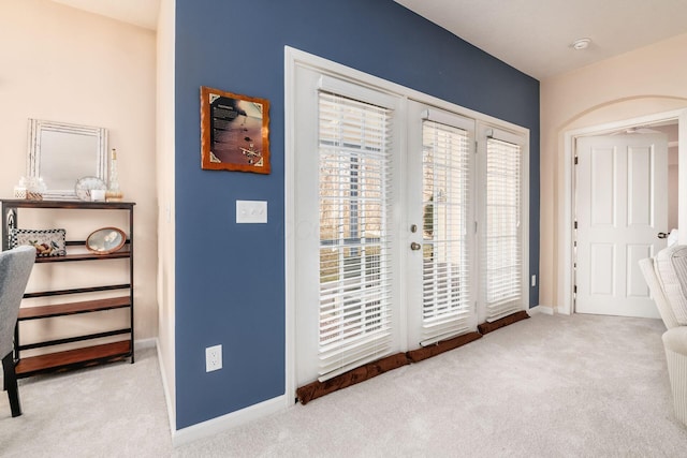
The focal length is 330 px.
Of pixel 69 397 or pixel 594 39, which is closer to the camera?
pixel 69 397

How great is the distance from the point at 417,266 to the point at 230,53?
1.91 meters

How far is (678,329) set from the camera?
5.71ft

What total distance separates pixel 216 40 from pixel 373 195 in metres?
1.30

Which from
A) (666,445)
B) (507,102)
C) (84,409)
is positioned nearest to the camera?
(666,445)

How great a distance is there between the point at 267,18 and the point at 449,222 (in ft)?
6.61

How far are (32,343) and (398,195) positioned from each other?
2874 mm

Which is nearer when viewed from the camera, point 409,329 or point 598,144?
point 409,329

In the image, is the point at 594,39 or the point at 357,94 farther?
the point at 594,39

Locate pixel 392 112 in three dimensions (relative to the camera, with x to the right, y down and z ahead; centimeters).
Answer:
(36, -86, 242)

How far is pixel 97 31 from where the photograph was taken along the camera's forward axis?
8.38 feet

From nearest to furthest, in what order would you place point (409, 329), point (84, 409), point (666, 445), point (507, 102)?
point (666, 445) → point (84, 409) → point (409, 329) → point (507, 102)

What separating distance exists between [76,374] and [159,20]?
8.74 feet

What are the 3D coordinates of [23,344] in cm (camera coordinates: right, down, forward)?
(-235, 85, 240)

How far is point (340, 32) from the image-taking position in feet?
7.04

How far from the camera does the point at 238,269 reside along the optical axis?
5.84ft

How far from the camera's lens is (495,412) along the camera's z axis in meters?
1.85

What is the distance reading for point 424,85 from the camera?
264 cm

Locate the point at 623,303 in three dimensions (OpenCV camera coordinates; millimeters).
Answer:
(3155, 836, 3697)

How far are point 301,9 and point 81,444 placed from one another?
8.58ft

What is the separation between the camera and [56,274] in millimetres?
2488

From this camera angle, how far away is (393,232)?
2.43m

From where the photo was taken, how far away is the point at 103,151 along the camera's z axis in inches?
102
